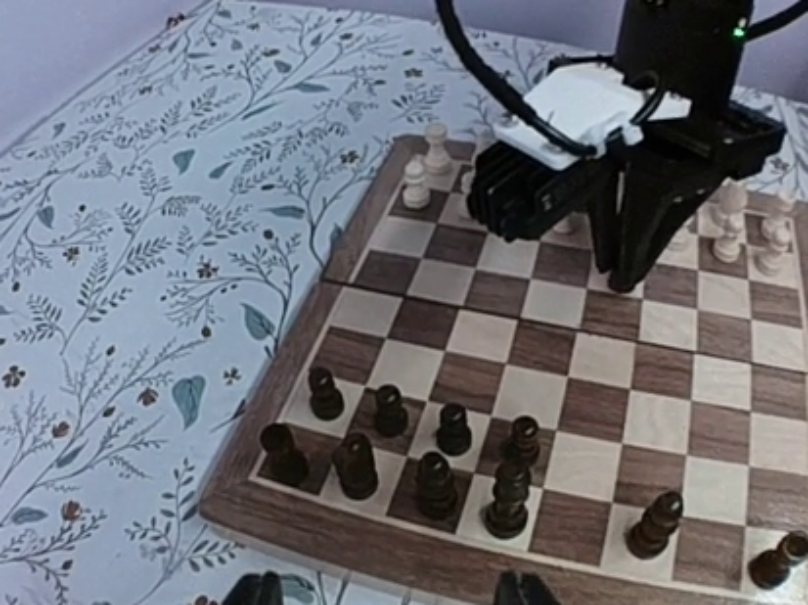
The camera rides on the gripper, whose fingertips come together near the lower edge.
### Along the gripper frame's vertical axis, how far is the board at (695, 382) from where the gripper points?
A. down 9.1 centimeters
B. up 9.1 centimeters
A

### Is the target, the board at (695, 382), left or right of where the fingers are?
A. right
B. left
A

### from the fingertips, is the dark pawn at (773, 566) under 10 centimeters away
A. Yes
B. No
B

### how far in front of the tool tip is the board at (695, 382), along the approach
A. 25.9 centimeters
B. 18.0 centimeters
B

